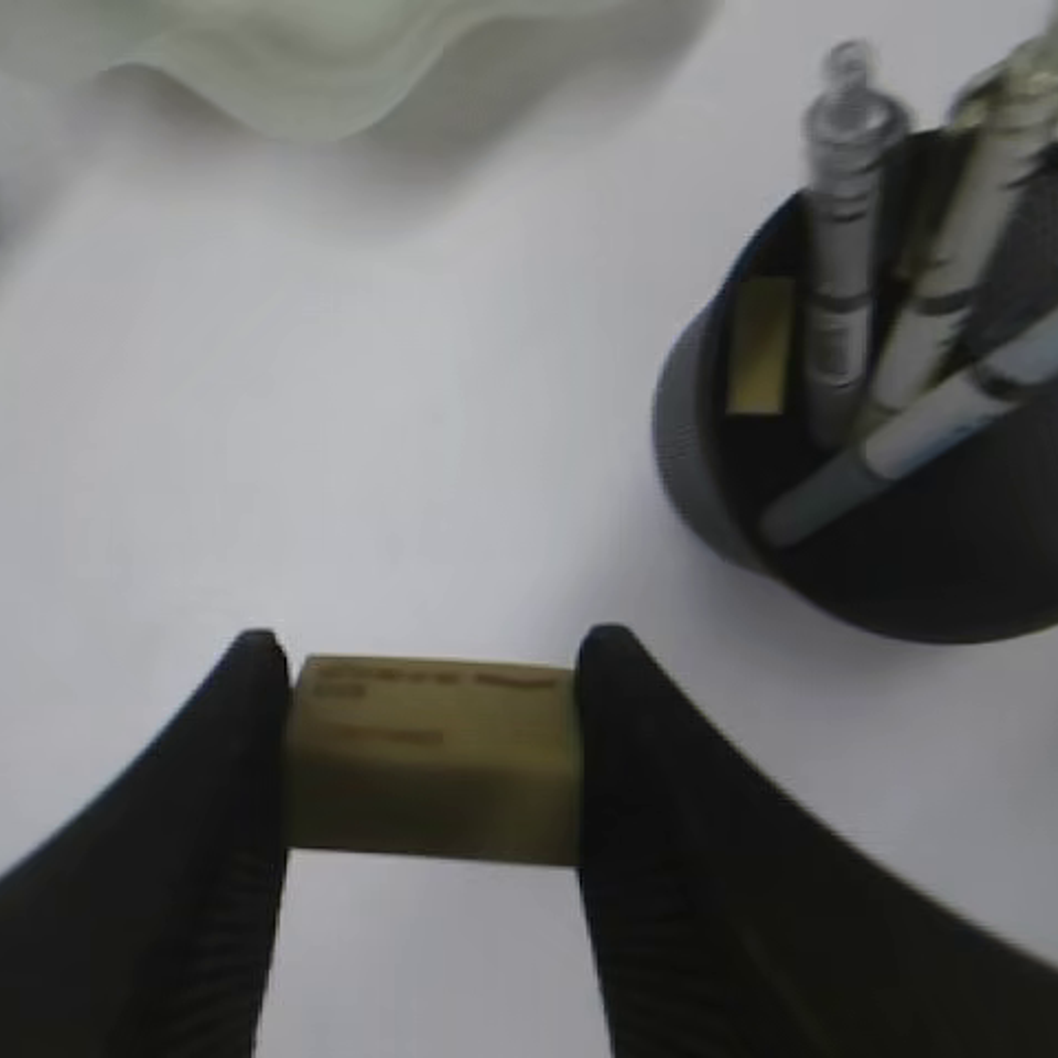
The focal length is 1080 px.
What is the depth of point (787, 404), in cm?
25.8
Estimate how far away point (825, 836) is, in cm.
8.0
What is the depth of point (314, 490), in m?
0.282
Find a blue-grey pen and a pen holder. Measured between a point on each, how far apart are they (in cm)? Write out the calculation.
Blue-grey pen: at (988, 391), depth ≈ 19.8 cm
Pen holder: at (1019, 530), depth ≈ 20.8 cm
Offset across the image ≈ 2.8 cm
Depth offset = 20.8 − 19.8 = 1.0 cm
Distance = √(offset across the image² + depth offset²) = √(2.8² + 1.0²) = 3.0 cm
